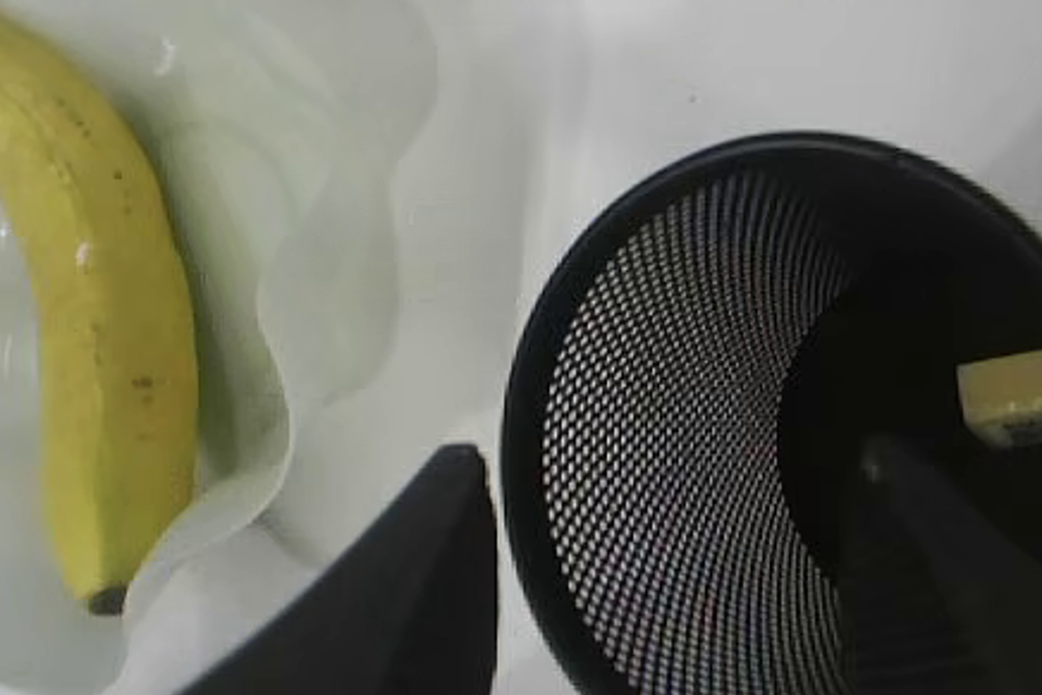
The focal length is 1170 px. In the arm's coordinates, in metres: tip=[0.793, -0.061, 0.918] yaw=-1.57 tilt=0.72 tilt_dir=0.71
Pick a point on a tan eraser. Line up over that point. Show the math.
Tan eraser: pixel (1019, 400)
Where the gripper would land: (961, 413)
Error right in the picture ≈ 0.015 m
Error up in the picture ≈ 0.003 m
Picture right, in the arm's axes = (cos(yaw), sin(yaw)) = (cos(-1.57), sin(-1.57)) = (0.001, -1.000)
Picture up, in the arm's axes = (-sin(yaw), cos(yaw)) = (1.000, 0.001)
Move = error right × picture right + error up × picture up = 0.015 × (0.001, -1.000) + 0.003 × (1.000, 0.001) = (0.003, -0.015) m
Goal = tip + move = (0.793, -0.061) + (0.003, -0.015) = (0.796, -0.076) m
Distance to move = √(0.003² + (-0.015)²) = 0.015 m
Lined up to begin with (within 0.02 m)? 0.015 < 0.02, so yes
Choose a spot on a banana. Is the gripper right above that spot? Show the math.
Banana: pixel (63, 165)
Where the gripper would land: (961, 413)
Error right in the picture ≈ -0.245 m
Error up in the picture ≈ 0.064 m
Picture right, in the arm's axes = (cos(yaw), sin(yaw)) = (cos(-1.57), sin(-1.57)) = (0.001, -1.000)
Picture up, in the arm's axes = (-sin(yaw), cos(yaw)) = (1.000, 0.001)
Move = error right × picture right + error up × picture up = -0.245 × (0.001, -1.000) + 0.064 × (1.000, 0.001) = (0.064, 0.245) m
Goal = tip + move = (0.793, -0.061) + (0.064, 0.245) = (0.857, 0.184) m
Distance to move = √(0.064² + 0.245²) = 0.253 m
Lined up (within 0.02 m)? 0.253 ≥ 0.02, so no
